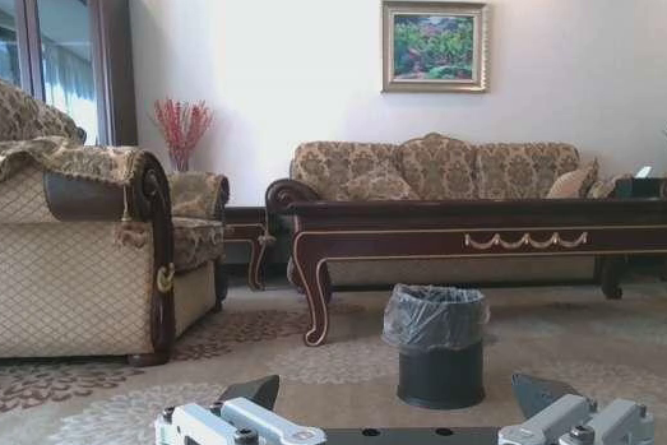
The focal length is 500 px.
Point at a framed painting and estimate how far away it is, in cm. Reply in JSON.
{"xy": [435, 40], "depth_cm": 371.6}
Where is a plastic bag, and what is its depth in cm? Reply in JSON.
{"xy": [426, 319], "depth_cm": 118.7}
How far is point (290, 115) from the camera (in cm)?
371.7
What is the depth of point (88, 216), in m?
1.40
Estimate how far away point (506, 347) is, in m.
1.74
